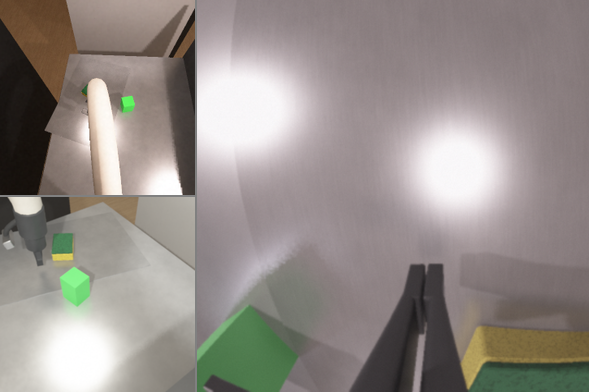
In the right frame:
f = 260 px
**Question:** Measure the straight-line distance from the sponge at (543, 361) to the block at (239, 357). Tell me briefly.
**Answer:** Best guess: 17.5 cm.

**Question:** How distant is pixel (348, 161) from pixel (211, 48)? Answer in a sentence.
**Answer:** I get 12.1 cm.

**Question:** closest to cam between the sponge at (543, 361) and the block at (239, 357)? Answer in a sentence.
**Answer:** The sponge sits closer.

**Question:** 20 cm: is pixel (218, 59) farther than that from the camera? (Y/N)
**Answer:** N

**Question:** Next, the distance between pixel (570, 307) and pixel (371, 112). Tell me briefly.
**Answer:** Around 14.9 cm, point to point.

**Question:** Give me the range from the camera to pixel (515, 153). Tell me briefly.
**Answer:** 10.3 cm.

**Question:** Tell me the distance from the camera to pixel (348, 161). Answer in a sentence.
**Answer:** Pixel (348, 161) sits about 11.7 cm away.

